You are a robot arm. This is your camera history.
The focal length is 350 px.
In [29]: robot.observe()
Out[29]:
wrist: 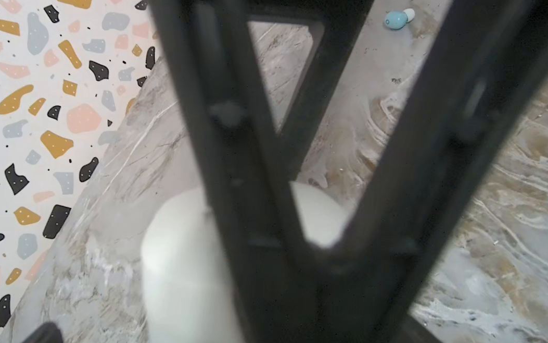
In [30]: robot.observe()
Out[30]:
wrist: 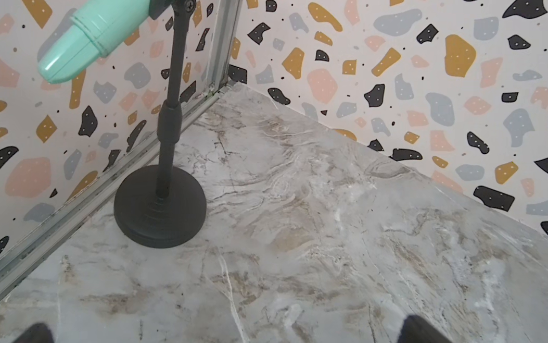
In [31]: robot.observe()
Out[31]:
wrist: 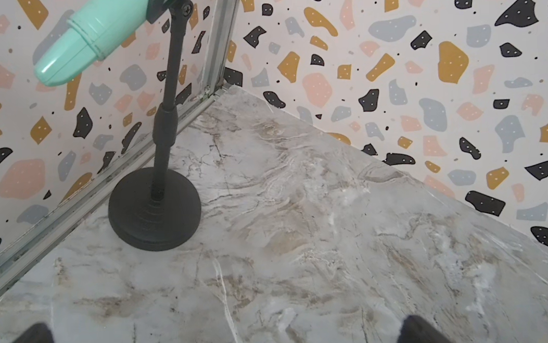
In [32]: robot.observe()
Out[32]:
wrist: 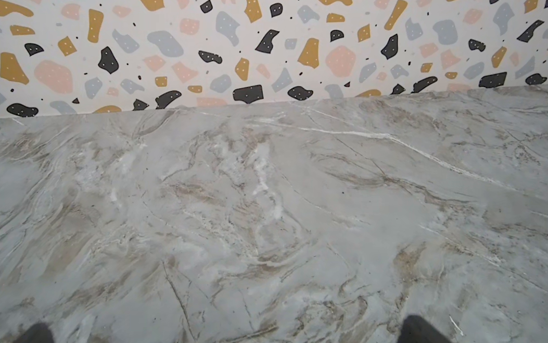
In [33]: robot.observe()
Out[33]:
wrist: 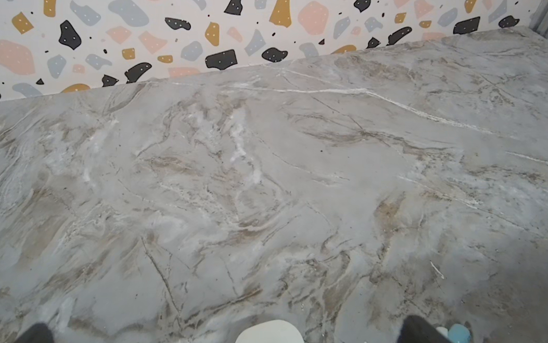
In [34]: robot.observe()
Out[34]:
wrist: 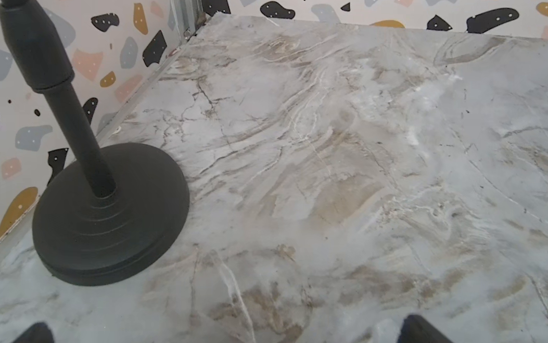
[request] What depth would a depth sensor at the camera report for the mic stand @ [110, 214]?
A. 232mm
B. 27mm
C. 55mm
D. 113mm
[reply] A
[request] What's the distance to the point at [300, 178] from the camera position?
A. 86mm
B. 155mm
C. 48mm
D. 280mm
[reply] D
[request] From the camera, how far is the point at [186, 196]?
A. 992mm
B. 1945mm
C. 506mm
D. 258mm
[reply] D
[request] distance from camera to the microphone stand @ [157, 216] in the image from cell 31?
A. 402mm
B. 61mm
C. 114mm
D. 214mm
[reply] A
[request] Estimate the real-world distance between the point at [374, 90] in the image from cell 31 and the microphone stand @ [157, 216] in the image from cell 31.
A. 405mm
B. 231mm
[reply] A
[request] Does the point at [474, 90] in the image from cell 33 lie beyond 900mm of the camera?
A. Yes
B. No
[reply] B
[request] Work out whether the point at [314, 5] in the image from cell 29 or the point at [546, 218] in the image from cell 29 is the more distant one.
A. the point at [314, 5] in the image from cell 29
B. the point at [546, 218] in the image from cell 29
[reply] B
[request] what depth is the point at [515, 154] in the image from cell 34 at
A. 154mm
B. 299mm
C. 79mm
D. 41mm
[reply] B
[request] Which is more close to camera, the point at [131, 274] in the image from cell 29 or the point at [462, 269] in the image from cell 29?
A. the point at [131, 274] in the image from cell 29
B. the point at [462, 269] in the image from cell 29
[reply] B
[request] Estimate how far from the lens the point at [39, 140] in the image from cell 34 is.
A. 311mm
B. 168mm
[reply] A
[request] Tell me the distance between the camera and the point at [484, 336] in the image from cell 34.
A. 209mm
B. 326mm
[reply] A
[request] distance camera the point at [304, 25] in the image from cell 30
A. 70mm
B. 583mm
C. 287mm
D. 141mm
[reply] B
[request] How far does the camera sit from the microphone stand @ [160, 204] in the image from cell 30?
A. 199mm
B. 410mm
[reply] B
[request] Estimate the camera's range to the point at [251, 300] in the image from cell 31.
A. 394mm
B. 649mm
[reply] A
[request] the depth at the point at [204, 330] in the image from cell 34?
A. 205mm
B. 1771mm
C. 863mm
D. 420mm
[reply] A
